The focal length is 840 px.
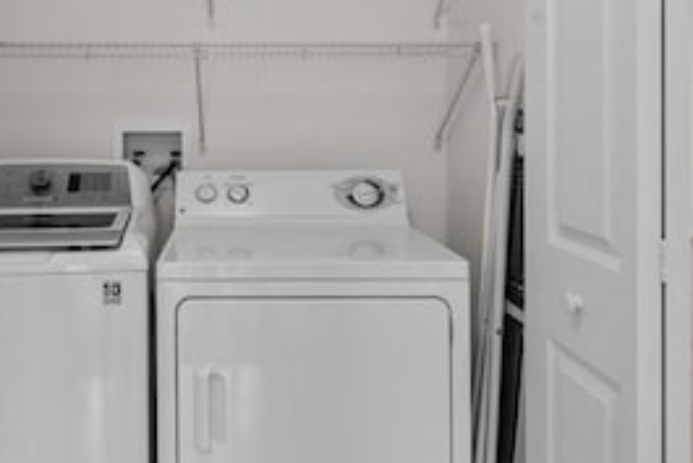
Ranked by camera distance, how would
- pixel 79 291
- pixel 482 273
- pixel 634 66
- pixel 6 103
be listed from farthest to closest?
1. pixel 6 103
2. pixel 482 273
3. pixel 79 291
4. pixel 634 66

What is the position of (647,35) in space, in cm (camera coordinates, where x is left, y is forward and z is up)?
(-43, 129, 29)

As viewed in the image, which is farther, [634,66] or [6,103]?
[6,103]

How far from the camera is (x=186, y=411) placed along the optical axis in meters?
1.86

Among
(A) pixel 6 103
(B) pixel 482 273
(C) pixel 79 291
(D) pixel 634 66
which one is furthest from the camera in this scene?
(A) pixel 6 103

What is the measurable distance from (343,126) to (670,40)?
1562 millimetres

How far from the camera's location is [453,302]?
1917mm

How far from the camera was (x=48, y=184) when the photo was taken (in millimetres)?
2404

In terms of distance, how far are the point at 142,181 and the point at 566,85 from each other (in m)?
1.38

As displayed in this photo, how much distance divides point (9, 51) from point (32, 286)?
1065 mm

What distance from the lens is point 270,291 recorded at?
186 centimetres

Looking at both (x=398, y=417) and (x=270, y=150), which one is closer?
(x=398, y=417)

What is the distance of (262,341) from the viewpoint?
1.86m

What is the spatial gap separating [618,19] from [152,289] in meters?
1.16

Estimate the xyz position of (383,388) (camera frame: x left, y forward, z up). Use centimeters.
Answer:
(-7, 191, -33)

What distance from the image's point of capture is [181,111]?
2.69 meters

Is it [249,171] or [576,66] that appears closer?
[576,66]

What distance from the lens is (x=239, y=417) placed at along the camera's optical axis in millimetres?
1878

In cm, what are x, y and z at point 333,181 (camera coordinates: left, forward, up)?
(5, 258, 16)

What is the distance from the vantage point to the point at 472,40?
2.54m

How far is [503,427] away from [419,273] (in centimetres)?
55

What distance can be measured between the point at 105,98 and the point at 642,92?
1830 mm

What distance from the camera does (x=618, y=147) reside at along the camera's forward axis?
54.8 inches
